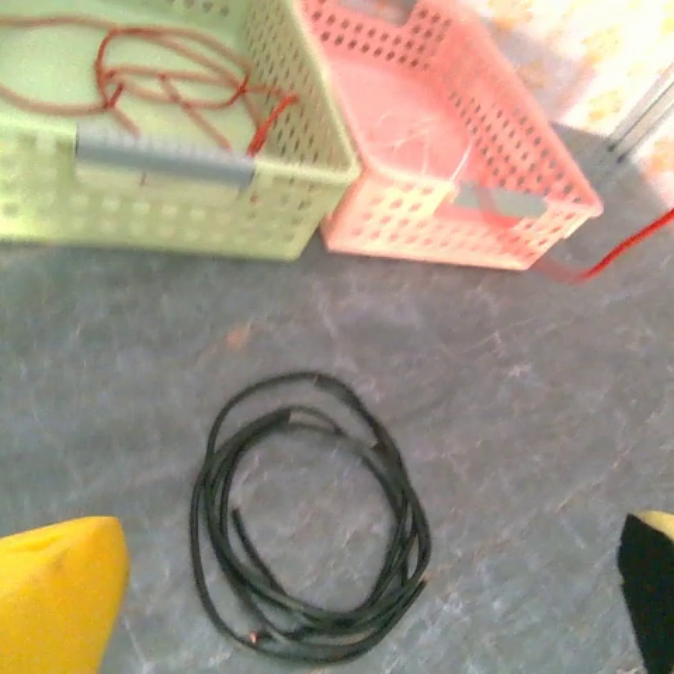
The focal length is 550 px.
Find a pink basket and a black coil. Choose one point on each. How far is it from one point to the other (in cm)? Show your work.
Pink basket: pixel (494, 209), depth ≈ 36.4 cm
Black coil: pixel (298, 631), depth ≈ 23.6 cm
Offset across the image ≈ 24.0 cm
Depth offset = 36.4 − 23.6 = 12.8 cm
Straight-line distance = √(offset across the image² + depth offset²) = √(24.0² + 12.8²) = 27.2 cm
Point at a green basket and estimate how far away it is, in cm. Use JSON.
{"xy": [20, 176], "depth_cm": 25.1}
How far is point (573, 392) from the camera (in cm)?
41.1
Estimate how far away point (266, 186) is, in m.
0.29
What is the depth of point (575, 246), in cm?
54.4
